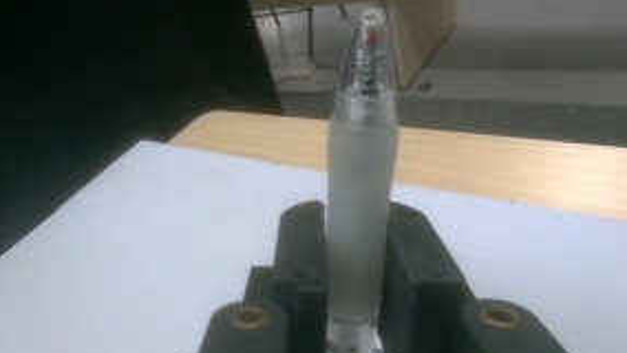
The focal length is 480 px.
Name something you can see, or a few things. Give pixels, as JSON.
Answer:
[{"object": "frosted clear pen", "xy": [363, 195]}]

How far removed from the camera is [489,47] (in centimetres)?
189.5

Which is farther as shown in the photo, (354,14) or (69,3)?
(354,14)

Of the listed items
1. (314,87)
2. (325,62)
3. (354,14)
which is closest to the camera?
(314,87)

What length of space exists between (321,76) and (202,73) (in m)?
0.843

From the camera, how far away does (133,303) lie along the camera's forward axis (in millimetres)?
332

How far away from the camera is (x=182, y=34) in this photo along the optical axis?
1.250m

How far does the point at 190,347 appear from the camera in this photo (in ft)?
0.947

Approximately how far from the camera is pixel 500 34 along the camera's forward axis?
1.960 m

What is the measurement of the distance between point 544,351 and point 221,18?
126.9 centimetres

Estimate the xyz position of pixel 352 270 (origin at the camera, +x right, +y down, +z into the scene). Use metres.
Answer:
(0.007, 0.017, 0.086)

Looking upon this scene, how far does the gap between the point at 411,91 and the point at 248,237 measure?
1.520 metres

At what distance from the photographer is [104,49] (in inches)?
42.50

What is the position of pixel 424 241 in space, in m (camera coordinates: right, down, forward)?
(0.020, 0.012, 0.085)

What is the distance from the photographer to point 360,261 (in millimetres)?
86

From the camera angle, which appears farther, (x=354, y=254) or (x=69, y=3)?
(x=69, y=3)

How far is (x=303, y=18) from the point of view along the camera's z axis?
2.632 metres

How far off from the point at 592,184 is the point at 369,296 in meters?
0.309
